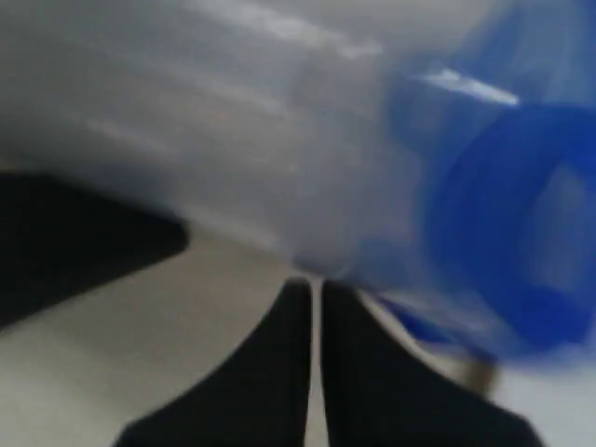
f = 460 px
Point (179, 345) to point (220, 281), how far in cm? Roughly 2.3 centimeters.
Point (317, 433) to point (176, 345), how far in cm? Roughly 5.8 centimeters.
Point (254, 334) to point (294, 357), how far in cm? Roughly 1.2 centimeters.
